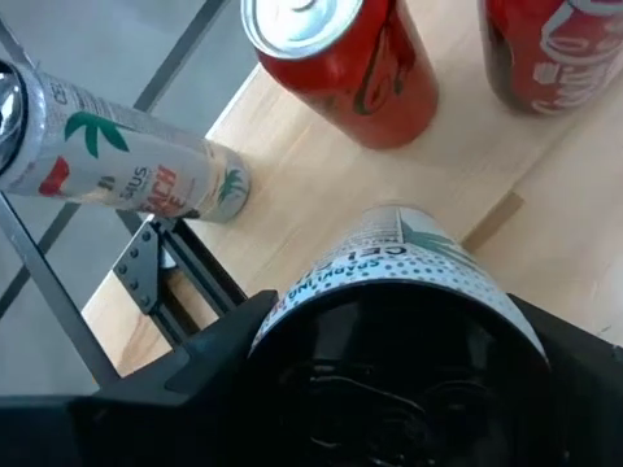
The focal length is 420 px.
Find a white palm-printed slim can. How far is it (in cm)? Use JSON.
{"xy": [43, 142], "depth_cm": 17.1}
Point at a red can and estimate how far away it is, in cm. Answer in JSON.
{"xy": [339, 47], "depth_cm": 15.4}
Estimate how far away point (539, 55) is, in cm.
16.4
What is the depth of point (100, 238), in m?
1.632
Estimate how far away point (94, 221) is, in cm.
165.1
